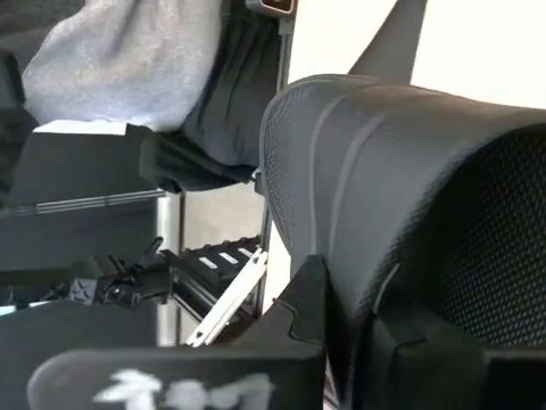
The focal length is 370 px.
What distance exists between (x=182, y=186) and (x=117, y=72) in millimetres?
314

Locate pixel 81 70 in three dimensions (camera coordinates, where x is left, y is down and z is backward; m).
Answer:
(0.371, -0.262, -0.734)

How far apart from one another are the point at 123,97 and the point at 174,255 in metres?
0.37

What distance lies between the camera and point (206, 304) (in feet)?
2.01

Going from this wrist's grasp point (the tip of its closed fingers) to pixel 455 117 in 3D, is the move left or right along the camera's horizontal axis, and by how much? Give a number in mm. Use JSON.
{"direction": "right", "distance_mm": 22}

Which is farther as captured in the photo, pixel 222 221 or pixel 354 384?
pixel 222 221

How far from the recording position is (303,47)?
395 millimetres

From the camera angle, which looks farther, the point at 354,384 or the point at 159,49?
the point at 159,49

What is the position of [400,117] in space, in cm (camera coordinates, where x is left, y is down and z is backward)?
(-3.1, -2.1, -8.8)

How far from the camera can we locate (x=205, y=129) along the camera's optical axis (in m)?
0.88

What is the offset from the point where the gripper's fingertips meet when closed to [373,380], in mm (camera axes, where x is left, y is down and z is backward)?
(-2, 15, 40)

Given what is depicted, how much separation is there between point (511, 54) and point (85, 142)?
2.73m

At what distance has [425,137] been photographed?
77 mm

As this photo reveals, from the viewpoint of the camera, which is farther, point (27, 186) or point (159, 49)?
point (27, 186)

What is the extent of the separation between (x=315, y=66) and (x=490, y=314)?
0.33 meters

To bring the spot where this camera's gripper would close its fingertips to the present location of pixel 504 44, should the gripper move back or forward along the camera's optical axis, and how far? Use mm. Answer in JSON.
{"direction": "forward", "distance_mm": 146}

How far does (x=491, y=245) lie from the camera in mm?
115

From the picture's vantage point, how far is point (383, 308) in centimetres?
6.9

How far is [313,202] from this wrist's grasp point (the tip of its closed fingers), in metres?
0.02

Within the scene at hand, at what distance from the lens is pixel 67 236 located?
263.9cm

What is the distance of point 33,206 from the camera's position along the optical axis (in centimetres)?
249.2

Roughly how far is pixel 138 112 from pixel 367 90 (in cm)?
83.2

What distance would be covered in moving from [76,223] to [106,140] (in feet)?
2.03

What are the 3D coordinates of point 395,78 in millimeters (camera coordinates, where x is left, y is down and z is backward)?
(-99, -103, -291)

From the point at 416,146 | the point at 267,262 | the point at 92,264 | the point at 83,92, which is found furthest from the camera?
the point at 83,92

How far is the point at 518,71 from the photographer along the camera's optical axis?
250 mm

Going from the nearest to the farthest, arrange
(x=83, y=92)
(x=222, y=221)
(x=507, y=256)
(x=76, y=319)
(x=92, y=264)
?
(x=507, y=256)
(x=92, y=264)
(x=83, y=92)
(x=222, y=221)
(x=76, y=319)
